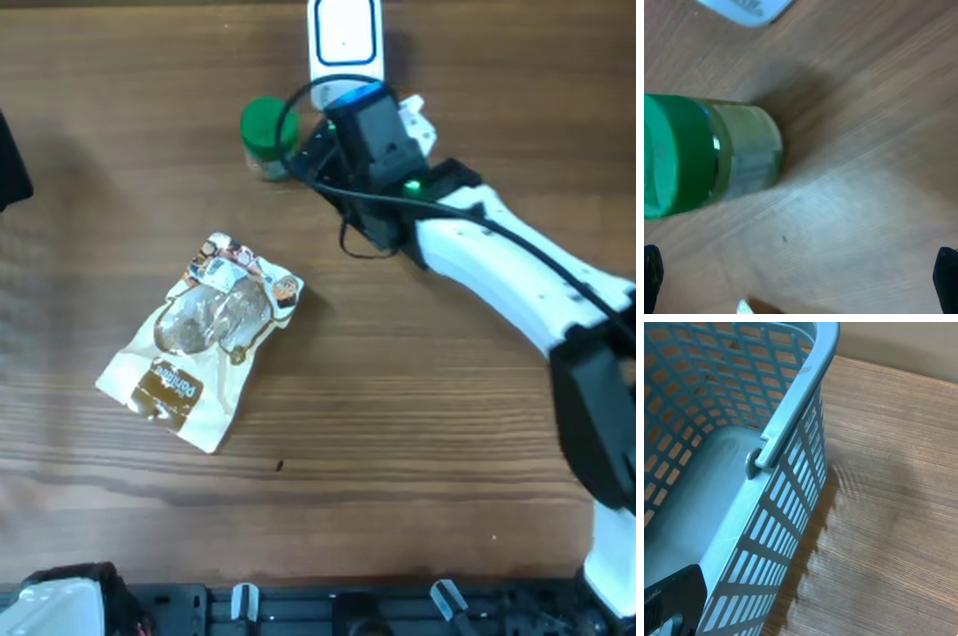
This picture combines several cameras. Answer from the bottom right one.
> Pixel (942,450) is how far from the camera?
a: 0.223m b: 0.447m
b
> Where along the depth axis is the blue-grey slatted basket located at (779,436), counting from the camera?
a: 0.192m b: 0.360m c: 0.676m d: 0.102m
a
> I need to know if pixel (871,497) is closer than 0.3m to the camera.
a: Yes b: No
b
